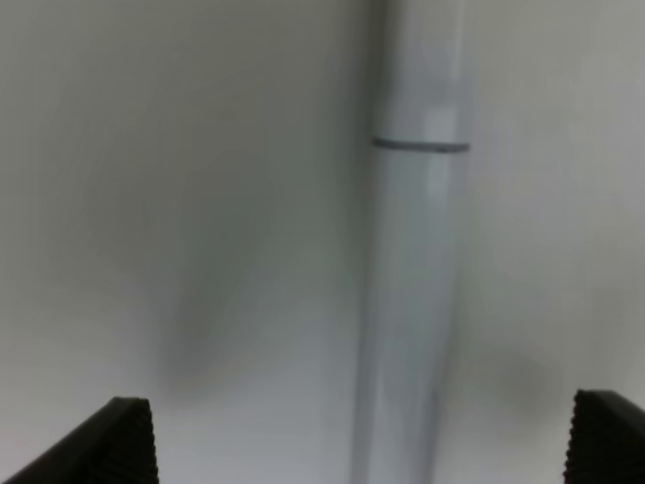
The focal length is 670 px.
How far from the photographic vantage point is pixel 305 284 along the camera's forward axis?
4.68 inches

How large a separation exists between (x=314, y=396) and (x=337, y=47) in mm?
62

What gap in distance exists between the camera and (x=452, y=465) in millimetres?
130

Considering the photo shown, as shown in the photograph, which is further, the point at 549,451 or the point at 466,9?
the point at 549,451

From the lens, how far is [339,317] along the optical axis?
0.397ft

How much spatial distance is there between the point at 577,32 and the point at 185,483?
0.11 m

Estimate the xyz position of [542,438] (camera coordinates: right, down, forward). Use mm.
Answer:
(42, 37, 127)

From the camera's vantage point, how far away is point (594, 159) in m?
0.11

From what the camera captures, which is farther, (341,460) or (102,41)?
(341,460)

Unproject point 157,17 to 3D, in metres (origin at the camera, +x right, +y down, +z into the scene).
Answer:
(-0.026, -0.035, 0.109)

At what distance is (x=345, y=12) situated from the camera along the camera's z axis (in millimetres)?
105

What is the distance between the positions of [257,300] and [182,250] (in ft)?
0.05

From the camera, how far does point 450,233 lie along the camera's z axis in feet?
0.38

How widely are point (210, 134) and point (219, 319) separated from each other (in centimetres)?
3.4

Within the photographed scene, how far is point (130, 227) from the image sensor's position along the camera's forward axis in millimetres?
120

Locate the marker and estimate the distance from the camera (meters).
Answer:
[413,316], 0.121 meters

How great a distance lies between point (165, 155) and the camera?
0.12 m

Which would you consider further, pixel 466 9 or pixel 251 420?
pixel 251 420
